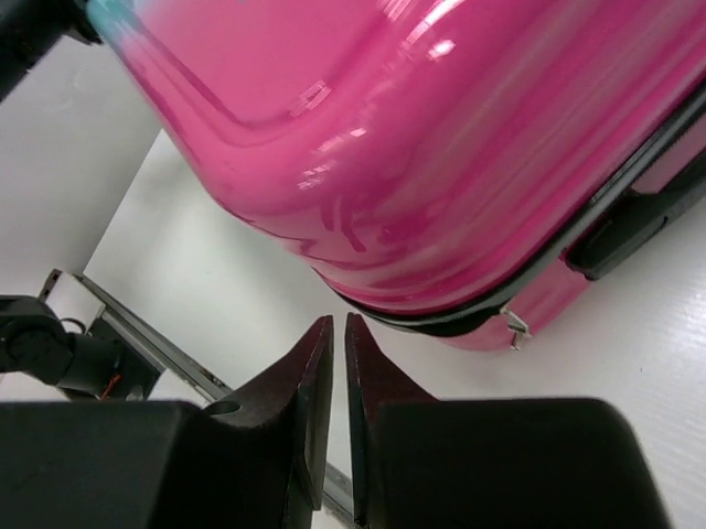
Input: The spot at pixel (663, 88) — depth?
A. 26.1 cm
B. 8.1 cm
C. 14.6 cm
D. 46.8 cm
Output: C. 14.6 cm
Input: Which one's further back, the spot at pixel (573, 229) or the spot at pixel (238, 315)?
A. the spot at pixel (238, 315)
B. the spot at pixel (573, 229)
Output: A. the spot at pixel (238, 315)
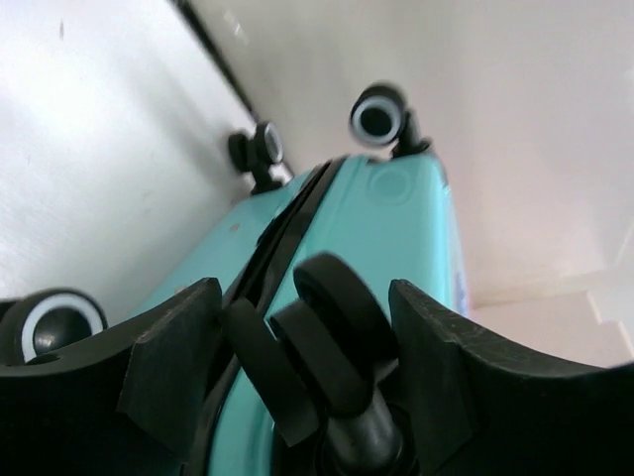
Input: The spot at pixel (301, 397) — depth?
A. 11.7 cm
B. 18.8 cm
Output: A. 11.7 cm
Input: Which one's further back, the spot at pixel (514, 81) or the spot at pixel (549, 324)?
A. the spot at pixel (549, 324)
B. the spot at pixel (514, 81)
Output: A. the spot at pixel (549, 324)
